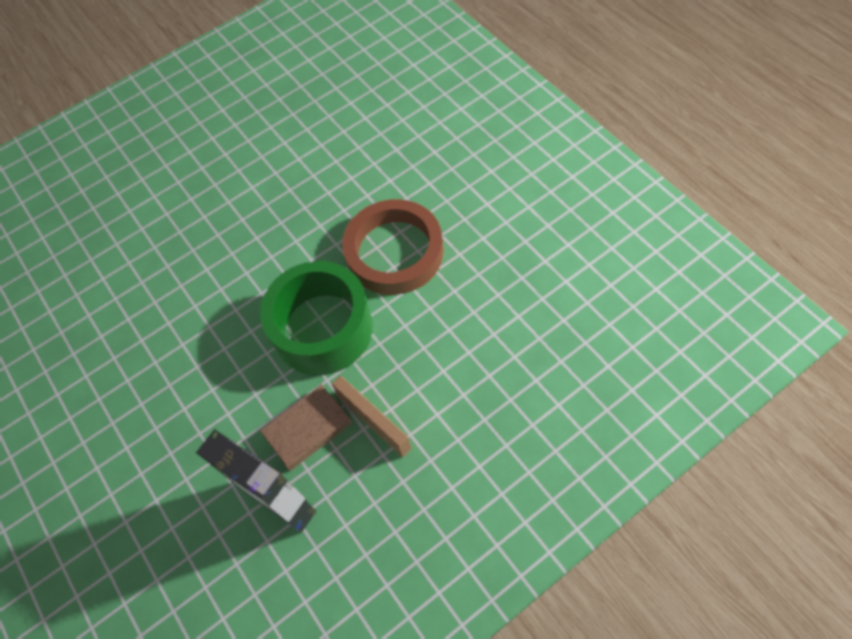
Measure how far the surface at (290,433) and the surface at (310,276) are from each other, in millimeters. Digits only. 152
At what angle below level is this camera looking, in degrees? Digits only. 63
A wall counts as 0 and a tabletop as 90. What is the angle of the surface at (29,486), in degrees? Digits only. 90
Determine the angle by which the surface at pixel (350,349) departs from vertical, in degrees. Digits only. 0
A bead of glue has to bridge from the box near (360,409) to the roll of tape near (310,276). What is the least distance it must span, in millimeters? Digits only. 19
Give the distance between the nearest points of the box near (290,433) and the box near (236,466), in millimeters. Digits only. 16
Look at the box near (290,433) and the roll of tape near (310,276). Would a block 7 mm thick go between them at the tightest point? yes
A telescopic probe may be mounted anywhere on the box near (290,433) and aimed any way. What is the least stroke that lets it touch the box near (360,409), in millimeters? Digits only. 5
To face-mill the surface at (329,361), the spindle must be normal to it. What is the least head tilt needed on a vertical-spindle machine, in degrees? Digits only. 90
